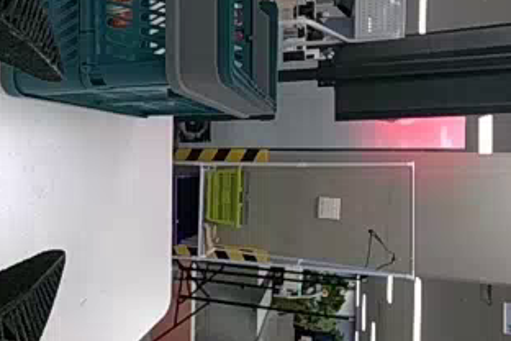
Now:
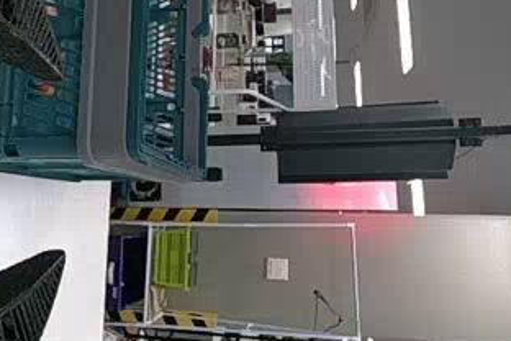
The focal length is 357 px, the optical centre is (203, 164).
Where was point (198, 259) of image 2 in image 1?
[250, 198]
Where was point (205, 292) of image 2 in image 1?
[256, 230]
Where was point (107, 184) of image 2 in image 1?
[170, 120]
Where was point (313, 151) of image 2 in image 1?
[376, 85]
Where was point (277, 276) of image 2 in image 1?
[328, 215]
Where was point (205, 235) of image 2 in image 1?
[256, 174]
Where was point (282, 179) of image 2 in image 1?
[340, 116]
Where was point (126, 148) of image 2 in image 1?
[218, 71]
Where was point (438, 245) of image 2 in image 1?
[509, 185]
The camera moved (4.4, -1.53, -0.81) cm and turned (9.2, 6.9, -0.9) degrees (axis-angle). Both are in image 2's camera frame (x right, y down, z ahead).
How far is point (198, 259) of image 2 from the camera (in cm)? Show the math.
Match in image 1: (250, 198)
Lens distortion: small
With the camera's turn undone = (250, 198) rotated by (-9.2, -6.9, 0.9) degrees = (206, 257)
Parallax in x = 206 - 198 = 8 px, too small to triangulate
Depth by eye ≈ 227.6 cm
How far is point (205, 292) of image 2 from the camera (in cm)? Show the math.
Match in image 1: (256, 230)
Lens distortion: small
With the camera's turn undone = (256, 230) rotated by (-9.2, -6.9, 0.9) degrees = (212, 291)
Parallax in x = 212 - 205 = 7 px, too small to triangulate
Depth by eye ≈ 223.4 cm
